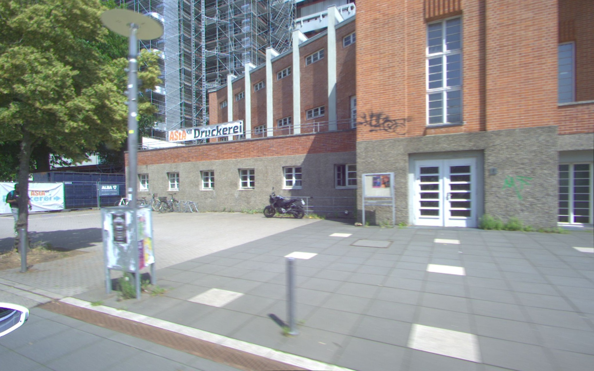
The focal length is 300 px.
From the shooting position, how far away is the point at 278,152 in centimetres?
1654

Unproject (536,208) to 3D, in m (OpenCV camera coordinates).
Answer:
(7.25, 0.50, 9.19)

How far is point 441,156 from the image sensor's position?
10.6 m

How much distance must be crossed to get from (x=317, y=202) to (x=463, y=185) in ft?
22.9

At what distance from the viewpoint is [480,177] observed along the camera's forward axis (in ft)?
33.1

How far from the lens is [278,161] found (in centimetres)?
1658

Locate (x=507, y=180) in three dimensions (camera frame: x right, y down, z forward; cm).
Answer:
(658, -33, 950)

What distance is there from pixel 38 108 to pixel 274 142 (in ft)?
37.5

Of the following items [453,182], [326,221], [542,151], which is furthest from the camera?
[326,221]

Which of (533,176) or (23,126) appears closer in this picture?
(23,126)

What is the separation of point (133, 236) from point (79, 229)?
9.14m

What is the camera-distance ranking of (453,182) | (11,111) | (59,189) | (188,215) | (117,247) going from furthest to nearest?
(59,189) > (188,215) > (453,182) > (11,111) > (117,247)

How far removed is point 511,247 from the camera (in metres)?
7.24

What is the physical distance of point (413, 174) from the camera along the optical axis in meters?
11.0

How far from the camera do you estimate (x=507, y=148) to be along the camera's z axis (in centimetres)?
952

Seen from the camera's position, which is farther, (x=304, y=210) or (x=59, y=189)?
(x=59, y=189)

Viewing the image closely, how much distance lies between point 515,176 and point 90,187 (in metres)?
25.7

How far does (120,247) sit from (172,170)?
55.4 feet

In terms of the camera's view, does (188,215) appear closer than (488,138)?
No

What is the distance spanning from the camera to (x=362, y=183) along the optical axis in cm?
1144

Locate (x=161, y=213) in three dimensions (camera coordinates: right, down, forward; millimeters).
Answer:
(-7911, 1263, 17630)

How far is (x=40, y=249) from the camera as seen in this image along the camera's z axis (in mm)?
7292

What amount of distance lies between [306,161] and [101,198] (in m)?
17.3
